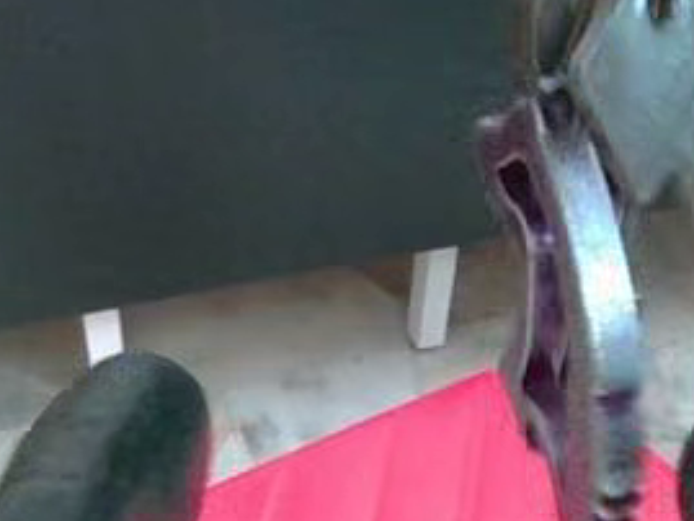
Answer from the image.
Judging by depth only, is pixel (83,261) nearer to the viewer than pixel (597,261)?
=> no
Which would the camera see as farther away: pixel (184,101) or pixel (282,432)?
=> pixel (282,432)
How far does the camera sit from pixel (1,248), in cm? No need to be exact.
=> 95 centimeters
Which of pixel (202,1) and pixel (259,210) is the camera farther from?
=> pixel (259,210)
